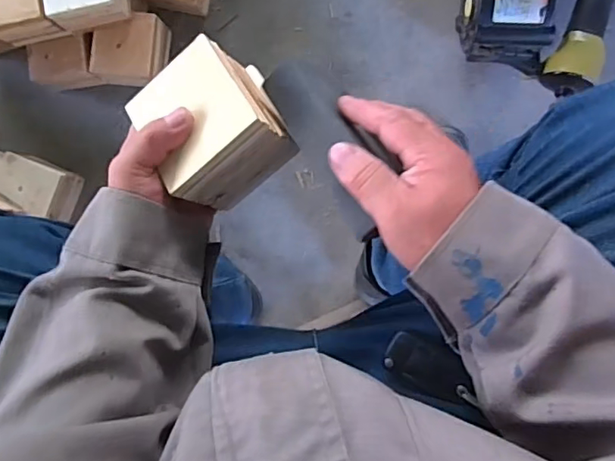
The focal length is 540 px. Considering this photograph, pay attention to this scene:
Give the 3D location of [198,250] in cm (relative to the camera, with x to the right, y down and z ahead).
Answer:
(-8.5, 1.5, 42.3)

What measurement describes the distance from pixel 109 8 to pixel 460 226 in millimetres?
603

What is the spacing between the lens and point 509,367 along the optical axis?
1.040 feet

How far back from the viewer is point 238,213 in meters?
0.834

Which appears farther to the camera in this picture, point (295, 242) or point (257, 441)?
point (295, 242)

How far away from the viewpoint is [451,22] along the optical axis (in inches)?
31.82

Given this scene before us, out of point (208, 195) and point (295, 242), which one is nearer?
point (208, 195)

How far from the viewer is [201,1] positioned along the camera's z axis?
0.780m

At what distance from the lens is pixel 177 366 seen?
0.404m

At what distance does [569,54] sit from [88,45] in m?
0.683

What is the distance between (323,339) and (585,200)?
0.218m

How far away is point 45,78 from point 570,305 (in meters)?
0.777

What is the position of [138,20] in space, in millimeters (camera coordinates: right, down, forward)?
(-248, -310, 764)

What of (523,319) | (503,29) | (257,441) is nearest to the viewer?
(257,441)

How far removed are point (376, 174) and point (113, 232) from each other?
0.185 m

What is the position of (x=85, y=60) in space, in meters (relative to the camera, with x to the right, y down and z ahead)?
(-0.333, -0.255, 0.781)

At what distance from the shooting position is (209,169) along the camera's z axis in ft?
1.261

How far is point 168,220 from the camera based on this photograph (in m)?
0.398

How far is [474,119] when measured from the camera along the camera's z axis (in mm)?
812

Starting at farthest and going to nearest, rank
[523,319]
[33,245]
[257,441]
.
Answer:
[33,245]
[523,319]
[257,441]

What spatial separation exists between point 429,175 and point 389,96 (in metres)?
0.515

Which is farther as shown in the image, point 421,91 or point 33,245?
point 421,91

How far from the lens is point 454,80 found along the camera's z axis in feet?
2.653
